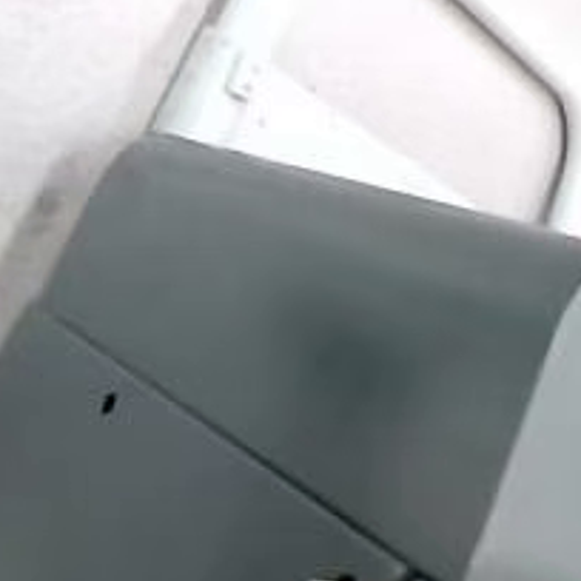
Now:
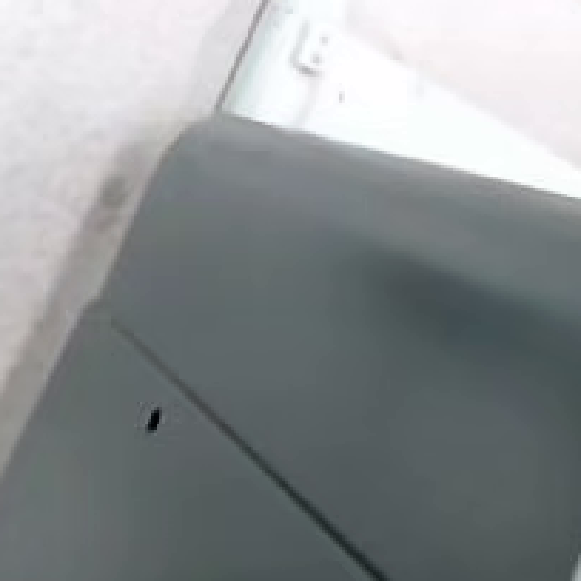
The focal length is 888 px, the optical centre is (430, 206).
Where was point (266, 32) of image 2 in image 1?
[199, 61]
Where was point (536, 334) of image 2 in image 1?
[471, 318]
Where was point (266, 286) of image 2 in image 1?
[222, 284]
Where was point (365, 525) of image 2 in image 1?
[324, 474]
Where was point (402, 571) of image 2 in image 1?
[358, 506]
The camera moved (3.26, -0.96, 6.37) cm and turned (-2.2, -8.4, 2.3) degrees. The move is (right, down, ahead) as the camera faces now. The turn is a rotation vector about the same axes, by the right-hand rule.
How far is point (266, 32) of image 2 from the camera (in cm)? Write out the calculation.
Same point in image 1: (199, 61)
Lens distortion: small
Without the rotation = (199, 61) rotated by (2.2, 8.4, -2.3) degrees = (327, 37)
Shift in x = 327 − 266 = 61 px
Pixels from centre = 327 − 430 = -103 px
Depth = (focal length × move right − pixels from centre × move ahead) ÷ shift = (888 × 3.26 − (-103) × 6.37) ÷ 61 = (2894.88 − (-656.11)) ÷ 61 = 3550.99 ÷ 61 = 58.2 cm
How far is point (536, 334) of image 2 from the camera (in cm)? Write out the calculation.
Same point in image 1: (471, 318)
Lens distortion: small
Without the rotation = (471, 318) rotated by (2.2, 8.4, -2.3) degrees = (607, 281)
Shift in x = 607 − 536 = 71 px
Pixels from centre = 607 − 430 = 177 px
Depth = (focal length × move right − pixels from centre × move ahead) ÷ shift = (888 × 3.26 − 177 × 6.37) ÷ 71 = (2894.88 − 1127.49) ÷ 71 = 1767.39 ÷ 71 = 24.9 cm
